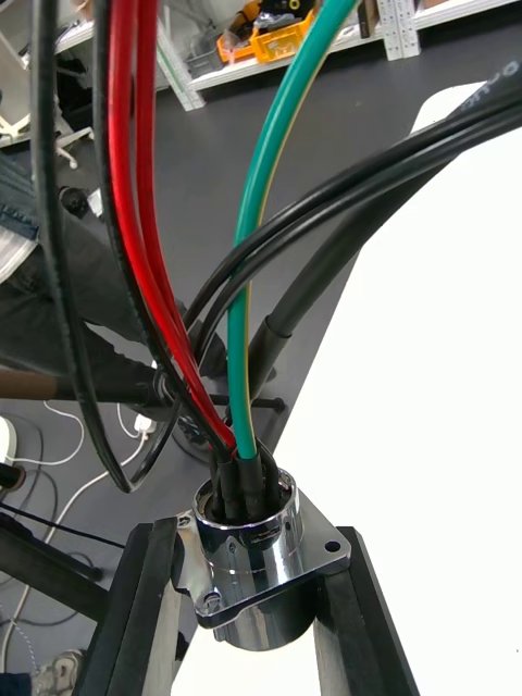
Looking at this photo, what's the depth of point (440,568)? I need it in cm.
37.3
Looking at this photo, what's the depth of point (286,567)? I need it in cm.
9.4
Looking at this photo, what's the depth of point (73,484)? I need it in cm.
159.4
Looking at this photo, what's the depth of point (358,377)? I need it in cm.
51.4
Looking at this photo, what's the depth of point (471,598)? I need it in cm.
35.3
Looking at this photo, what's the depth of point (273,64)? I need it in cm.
257.2
